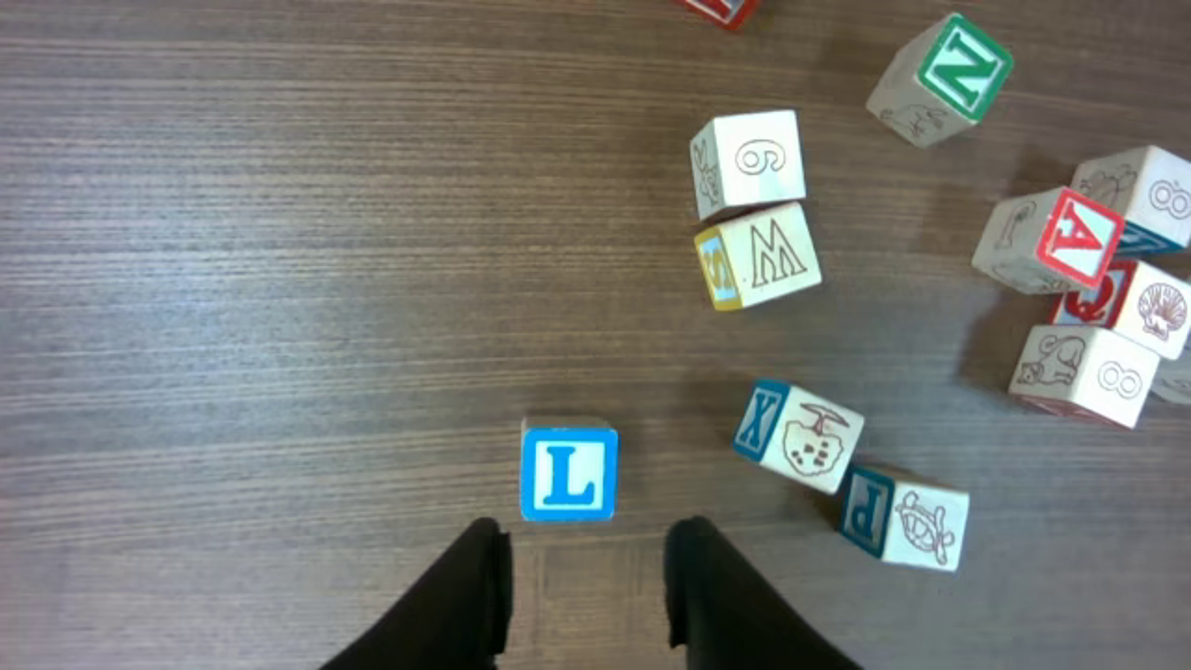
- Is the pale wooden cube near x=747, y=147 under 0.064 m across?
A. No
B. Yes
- B
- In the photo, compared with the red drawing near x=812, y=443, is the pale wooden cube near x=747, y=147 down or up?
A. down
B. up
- B
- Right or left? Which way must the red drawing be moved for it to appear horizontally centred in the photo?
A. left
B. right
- A
